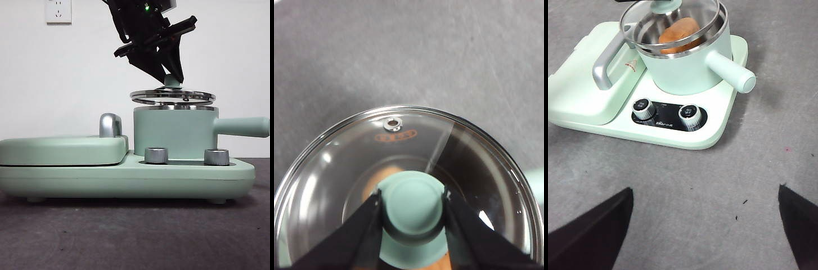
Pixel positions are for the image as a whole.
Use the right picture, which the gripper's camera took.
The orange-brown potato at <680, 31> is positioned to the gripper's left.
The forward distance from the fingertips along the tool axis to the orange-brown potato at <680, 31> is 32 centimeters.
